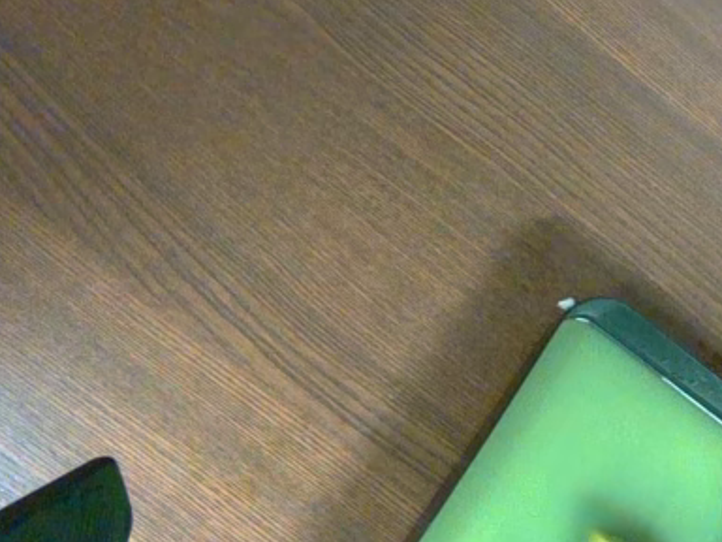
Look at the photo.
1. How far is the point at (410, 354) from me, looking through this camera? In centimetres, please. Round it.
roughly 33 cm
2. Need depth of the point at (155, 456) from the camera. In centimetres, please. Round it.
roughly 32 cm
3. Depth reading at the point at (525, 381)? In centimetres, please. Round it.
roughly 33 cm
4. Could you tell me how far apart the point at (251, 339) and the point at (455, 217) really are? In centimetres, please. Round it.
roughly 13 cm
5. What's the camera's distance to the point at (188, 283)? In centimetres, please. Round it.
roughly 33 cm
6. Would the point at (187, 460) be more than 50 cm from the camera in this shot? Reply YES or NO.
NO
7. Give me the depth of the point at (251, 339). In centimetres, please. Round it.
roughly 33 cm
